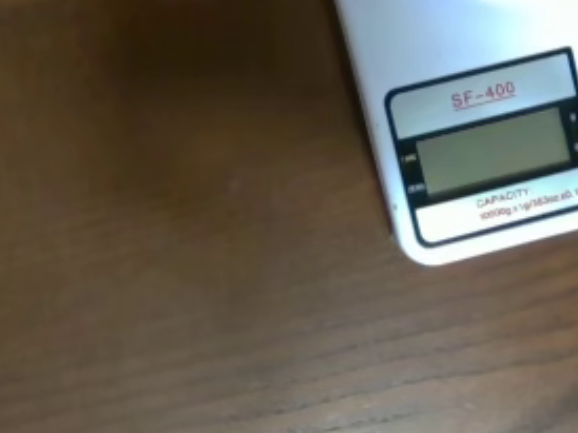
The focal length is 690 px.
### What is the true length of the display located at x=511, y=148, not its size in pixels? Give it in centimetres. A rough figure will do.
~5 centimetres

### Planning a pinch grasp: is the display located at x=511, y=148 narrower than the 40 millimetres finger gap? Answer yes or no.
yes

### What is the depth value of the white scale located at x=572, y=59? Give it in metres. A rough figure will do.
~0.23 metres

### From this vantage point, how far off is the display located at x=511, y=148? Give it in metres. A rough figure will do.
~0.23 metres

